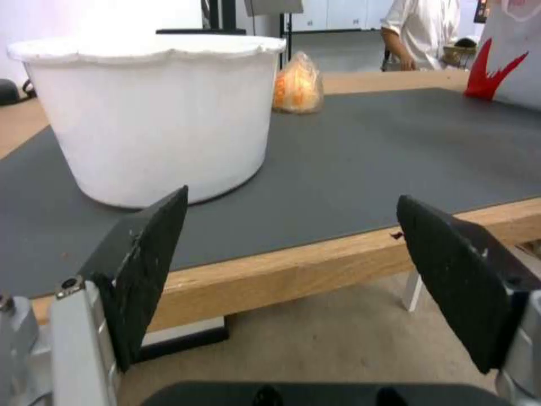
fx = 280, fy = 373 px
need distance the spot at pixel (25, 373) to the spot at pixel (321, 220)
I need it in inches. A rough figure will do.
7 inches
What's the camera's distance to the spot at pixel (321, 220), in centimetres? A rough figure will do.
21 centimetres
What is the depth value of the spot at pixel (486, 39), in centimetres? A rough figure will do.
52 centimetres
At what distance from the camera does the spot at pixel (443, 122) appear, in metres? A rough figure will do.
0.41 metres
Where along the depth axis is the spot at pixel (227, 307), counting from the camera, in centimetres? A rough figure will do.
18 centimetres
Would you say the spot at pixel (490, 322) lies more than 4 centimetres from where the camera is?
Yes
